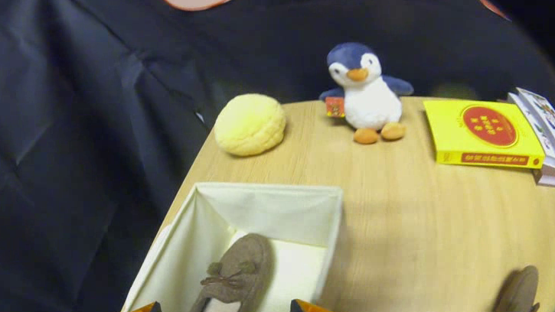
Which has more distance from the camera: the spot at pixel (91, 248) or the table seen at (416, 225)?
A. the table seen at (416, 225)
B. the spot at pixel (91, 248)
B.
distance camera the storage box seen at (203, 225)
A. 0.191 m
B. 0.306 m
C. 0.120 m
B.
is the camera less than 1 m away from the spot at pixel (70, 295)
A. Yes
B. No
A.
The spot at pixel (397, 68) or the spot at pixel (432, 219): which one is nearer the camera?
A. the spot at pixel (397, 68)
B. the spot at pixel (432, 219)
B.
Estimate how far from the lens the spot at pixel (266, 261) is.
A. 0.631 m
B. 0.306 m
B.
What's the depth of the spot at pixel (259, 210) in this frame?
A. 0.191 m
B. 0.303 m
B.
